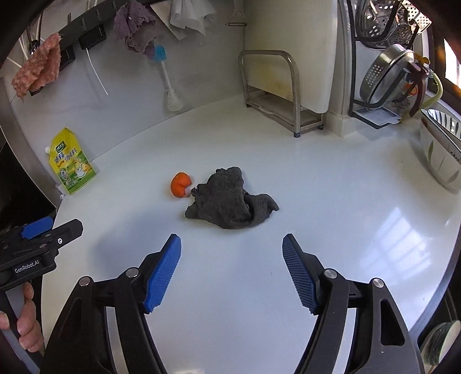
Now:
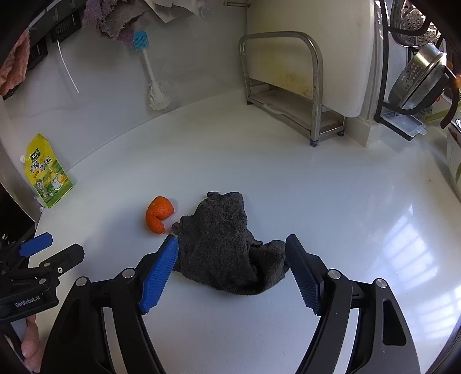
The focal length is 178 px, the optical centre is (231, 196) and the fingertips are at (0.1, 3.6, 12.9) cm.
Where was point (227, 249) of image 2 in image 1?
[229, 196]
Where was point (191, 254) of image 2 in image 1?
[205, 203]
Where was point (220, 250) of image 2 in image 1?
[226, 197]
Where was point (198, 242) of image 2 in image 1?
[210, 196]
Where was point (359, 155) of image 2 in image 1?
[336, 144]
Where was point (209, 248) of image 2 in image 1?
[218, 197]
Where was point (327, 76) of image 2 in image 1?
[302, 83]
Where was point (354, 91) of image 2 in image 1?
[321, 93]
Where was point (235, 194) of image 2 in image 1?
[236, 168]
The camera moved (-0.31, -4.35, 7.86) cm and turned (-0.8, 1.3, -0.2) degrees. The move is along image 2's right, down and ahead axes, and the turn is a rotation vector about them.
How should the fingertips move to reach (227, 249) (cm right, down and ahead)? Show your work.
In image 1: (229, 196)
Lens distortion: small
Without the rotation = (229, 196) rotated by (0.8, -1.3, 0.2) degrees = (225, 193)
Disparity in y = 193 - 249 = -56 px
Pixels from centre = 193 - 196 = -3 px
Depth = (focal length * move down - pixels from centre * move ahead) / disparity = (178 * (-4.35) - (-3) * 7.86) / (-56) = (-774.3 - (-23.58)) / (-56) = -750.72 / (-56) = 13.4 cm
Right of the camera = (x - centre x) * depth / focal length = (227 - 231) * 13.4 / 178 = -0.3 cm
Down from the camera = (y - centre y) * depth / focal length = (249 - 196) * 13.4 / 178 = 4.0 cm
Offset = (right, down, depth) - fingertips = (-0.3, 4.0, 13.4) - (0.1, 3.6, 12.9) = (-0.4, 0.4, 0.5) cm
Would closing now pinch that exact spot? yes
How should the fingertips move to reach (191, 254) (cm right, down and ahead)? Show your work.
In image 1: (205, 203)
Lens distortion: small
Without the rotation = (205, 203) rotated by (0.8, -1.3, 0.2) degrees = (201, 200)
Disparity in y = 200 - 254 = -54 px
Pixels from centre = 200 - 196 = 4 px
Depth = (focal length * move down - pixels from centre * move ahead) / disparity = (178 * (-4.35) - 4 * 7.86) / (-54) = (-774.3 - 31.44) / (-54) = -805.74 / (-54) = 14.9 cm
Right of the camera: about -3.6 cm
Down from the camera: about 5.2 cm
Offset = (right, down, depth) - fingertips = (-3.6, 5.2, 14.9) - (0.1, 3.6, 12.9) = (-3.7, 1.6, 2.0) cm
Would closing now pinch that exact spot? no
